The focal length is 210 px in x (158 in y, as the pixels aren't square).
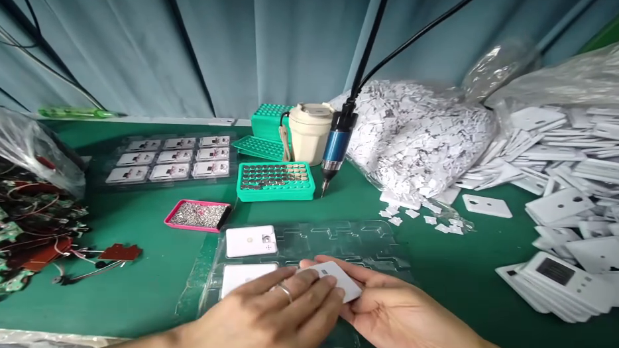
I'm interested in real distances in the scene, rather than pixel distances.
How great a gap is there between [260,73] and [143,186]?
44.4cm

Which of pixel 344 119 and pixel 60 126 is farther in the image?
pixel 60 126

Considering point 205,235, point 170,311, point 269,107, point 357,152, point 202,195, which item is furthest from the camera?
point 269,107

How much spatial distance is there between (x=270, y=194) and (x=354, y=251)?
17.9 cm

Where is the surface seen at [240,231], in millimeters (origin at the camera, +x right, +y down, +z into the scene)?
(-101, 112, 285)

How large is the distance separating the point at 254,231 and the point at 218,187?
0.533 feet

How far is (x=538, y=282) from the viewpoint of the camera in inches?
10.04

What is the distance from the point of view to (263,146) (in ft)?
1.672

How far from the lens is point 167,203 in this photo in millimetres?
347

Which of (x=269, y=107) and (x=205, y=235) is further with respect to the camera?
(x=269, y=107)

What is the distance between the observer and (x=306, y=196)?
0.365 metres

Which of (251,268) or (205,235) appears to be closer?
(251,268)

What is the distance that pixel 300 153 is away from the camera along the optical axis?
0.441 metres

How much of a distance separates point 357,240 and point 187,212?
288mm

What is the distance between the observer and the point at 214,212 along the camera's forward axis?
33.3 centimetres

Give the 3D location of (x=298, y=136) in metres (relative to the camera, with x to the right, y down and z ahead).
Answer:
(-0.022, -0.091, 0.414)

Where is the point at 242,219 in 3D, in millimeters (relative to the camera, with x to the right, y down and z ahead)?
(-115, 103, 336)

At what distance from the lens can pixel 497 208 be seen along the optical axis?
41.2 centimetres

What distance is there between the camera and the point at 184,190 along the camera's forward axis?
14.76 inches

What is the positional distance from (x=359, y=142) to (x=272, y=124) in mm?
210

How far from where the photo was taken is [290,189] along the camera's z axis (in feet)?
1.168

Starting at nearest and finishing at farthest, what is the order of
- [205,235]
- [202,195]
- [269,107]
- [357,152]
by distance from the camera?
[205,235] < [202,195] < [357,152] < [269,107]

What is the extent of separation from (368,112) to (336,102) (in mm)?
106
